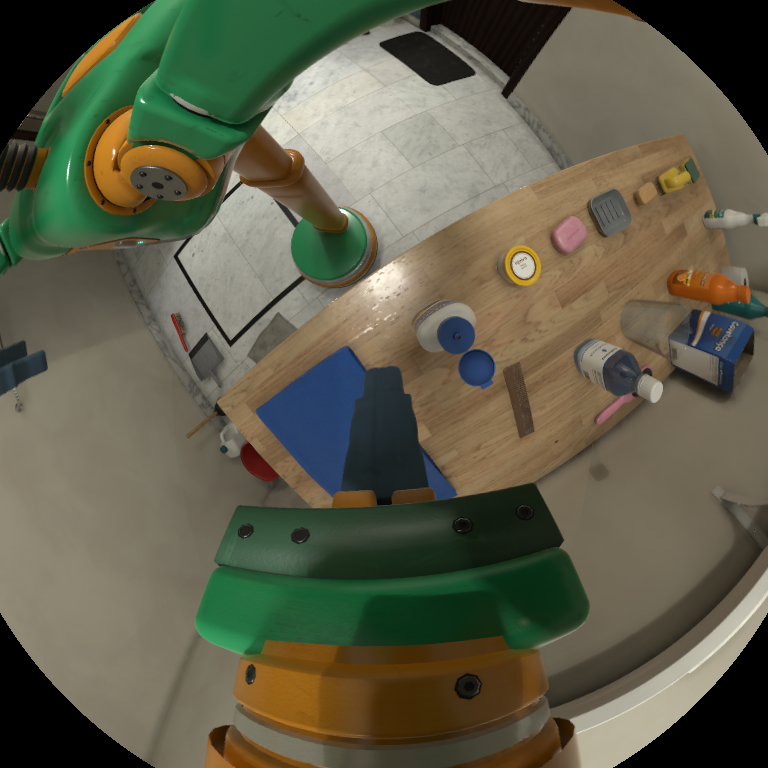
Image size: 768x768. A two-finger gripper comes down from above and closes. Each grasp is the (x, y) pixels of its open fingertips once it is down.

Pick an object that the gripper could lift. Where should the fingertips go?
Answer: [[636, 400], [649, 368]]

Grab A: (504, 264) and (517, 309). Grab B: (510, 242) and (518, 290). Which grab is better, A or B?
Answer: B

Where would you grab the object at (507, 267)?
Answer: [[510, 242], [520, 290]]

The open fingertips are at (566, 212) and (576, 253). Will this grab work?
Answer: Yes

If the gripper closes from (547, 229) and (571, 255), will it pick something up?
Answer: Yes

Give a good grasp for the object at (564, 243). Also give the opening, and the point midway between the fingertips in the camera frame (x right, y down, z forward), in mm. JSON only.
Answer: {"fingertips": [[554, 217], [577, 250]], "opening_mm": 81, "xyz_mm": [355, -291, 383]}

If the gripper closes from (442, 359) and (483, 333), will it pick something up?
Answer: Yes

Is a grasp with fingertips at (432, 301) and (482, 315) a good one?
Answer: No

